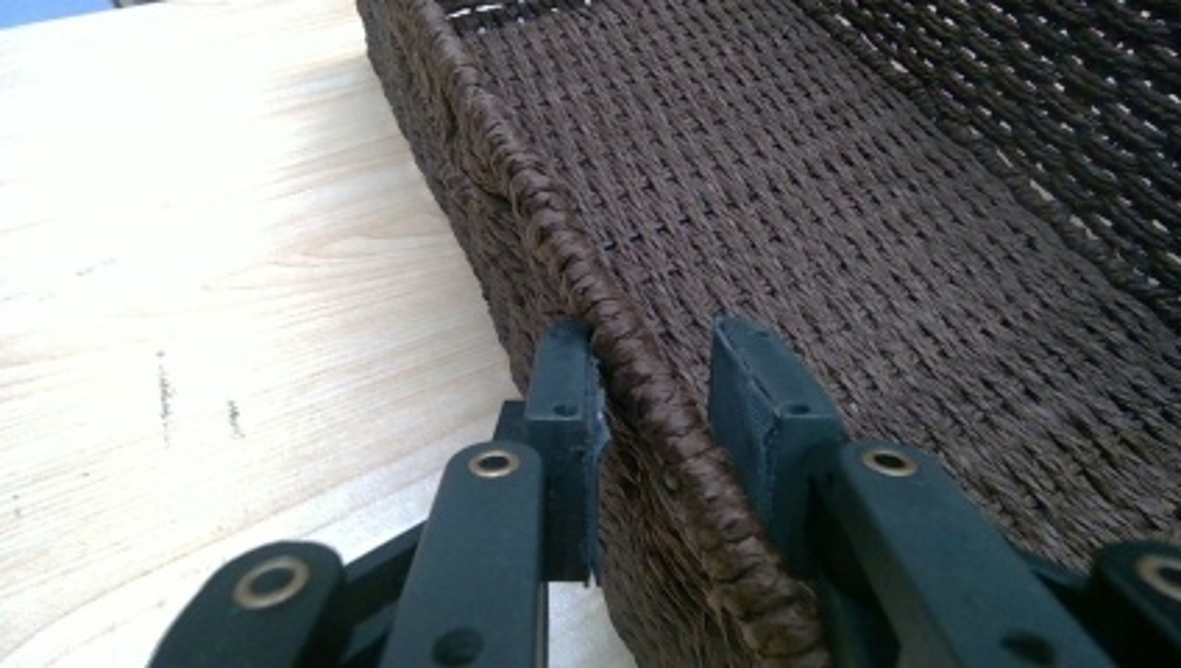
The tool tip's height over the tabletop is 94 millimeters.
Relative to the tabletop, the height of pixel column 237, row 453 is 0 millimeters.
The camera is 191 millimeters above the tabletop.
